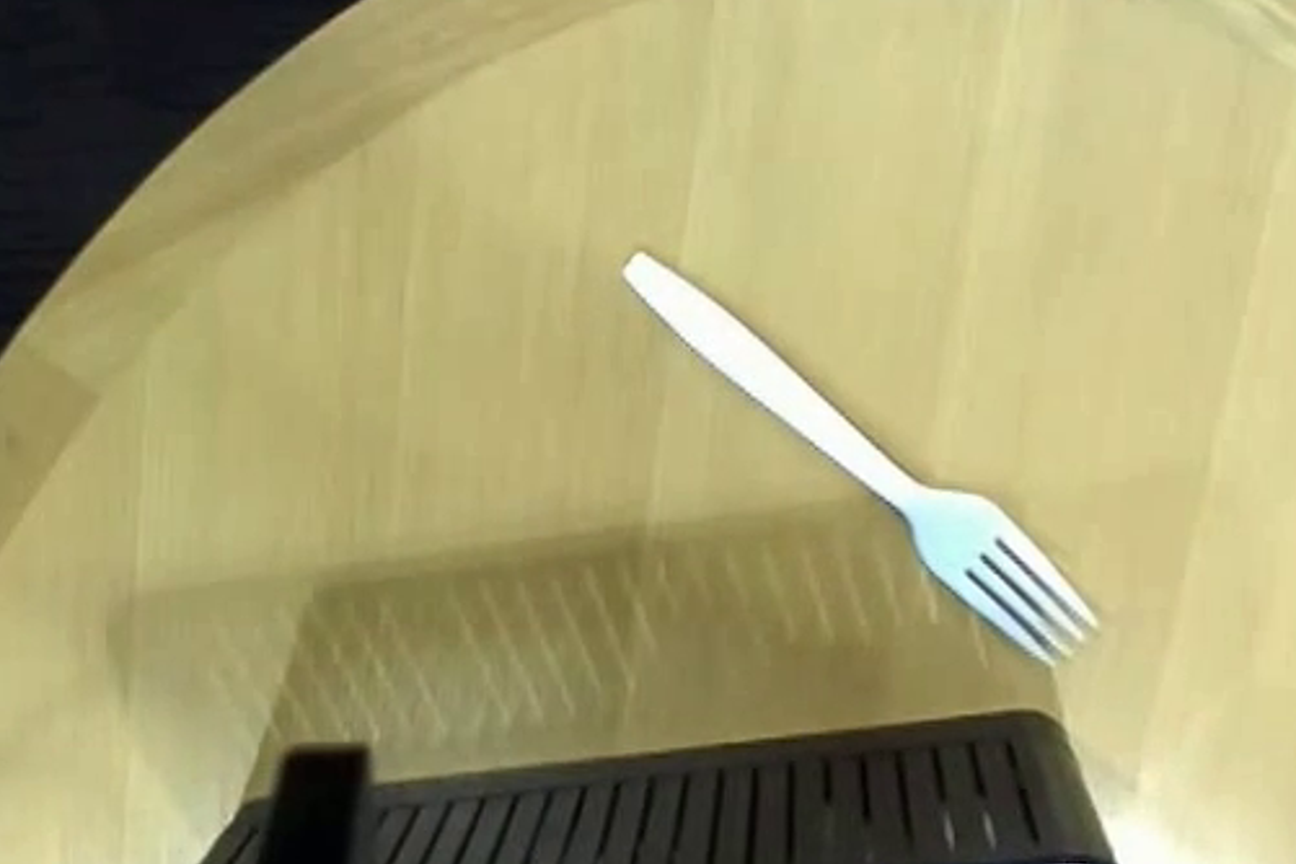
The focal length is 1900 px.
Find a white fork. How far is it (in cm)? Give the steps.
Position in the image: (984, 562)
Endpoints: (695, 284), (1076, 646)
Apparent size = √((1076 - 695)² + (646 - 284)²) = 526 px
Real size ≈ 15.4 cm
Depth = focal length · real size / apparent size = 1900 · 15.4 / 526 = 55.6 cm
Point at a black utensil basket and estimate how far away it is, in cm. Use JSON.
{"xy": [720, 834], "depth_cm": 50.7}
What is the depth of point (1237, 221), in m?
0.505
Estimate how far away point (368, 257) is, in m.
0.530
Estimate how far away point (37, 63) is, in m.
1.018
